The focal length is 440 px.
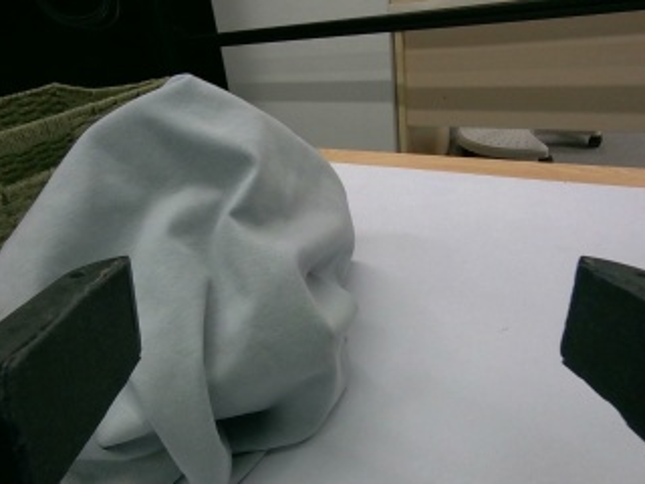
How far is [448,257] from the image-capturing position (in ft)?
1.091

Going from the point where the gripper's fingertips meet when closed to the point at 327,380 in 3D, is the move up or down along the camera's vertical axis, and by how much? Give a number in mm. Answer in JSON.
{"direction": "down", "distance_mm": 54}

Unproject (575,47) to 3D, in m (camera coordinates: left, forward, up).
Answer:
(-0.702, 1.231, 0.541)

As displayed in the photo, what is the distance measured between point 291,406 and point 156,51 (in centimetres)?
157.8

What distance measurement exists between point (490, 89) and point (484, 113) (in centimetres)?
7.9

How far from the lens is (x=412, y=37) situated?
1.420 m

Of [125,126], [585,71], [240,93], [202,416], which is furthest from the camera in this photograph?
[240,93]

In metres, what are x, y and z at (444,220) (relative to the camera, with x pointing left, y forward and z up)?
(-0.104, 0.378, 0.018)

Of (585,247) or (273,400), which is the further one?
(585,247)

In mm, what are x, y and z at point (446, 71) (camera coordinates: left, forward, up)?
(-400, 1426, 552)

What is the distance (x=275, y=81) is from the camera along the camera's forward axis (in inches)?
66.85

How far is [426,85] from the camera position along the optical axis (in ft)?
4.866

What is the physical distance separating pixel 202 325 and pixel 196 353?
0.038 feet

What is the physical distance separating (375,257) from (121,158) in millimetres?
209

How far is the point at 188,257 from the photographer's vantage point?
0.182 metres

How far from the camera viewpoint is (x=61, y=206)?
0.593 feet

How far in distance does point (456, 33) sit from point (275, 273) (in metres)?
1.413

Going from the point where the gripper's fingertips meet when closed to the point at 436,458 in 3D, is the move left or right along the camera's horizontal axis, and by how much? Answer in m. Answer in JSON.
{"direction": "right", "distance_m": 0.046}

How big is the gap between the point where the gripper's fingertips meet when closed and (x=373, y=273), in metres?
0.216

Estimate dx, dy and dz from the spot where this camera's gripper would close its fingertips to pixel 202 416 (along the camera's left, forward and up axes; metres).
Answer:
(0.051, 0.052, -0.058)

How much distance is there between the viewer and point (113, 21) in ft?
4.654

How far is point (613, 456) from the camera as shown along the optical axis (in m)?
0.189

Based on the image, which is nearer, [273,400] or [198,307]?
[198,307]

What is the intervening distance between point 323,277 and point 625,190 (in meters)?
0.310

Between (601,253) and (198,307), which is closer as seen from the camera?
(198,307)

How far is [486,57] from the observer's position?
4.437 feet

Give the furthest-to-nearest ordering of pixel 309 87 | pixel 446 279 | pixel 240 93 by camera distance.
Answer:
1. pixel 240 93
2. pixel 309 87
3. pixel 446 279
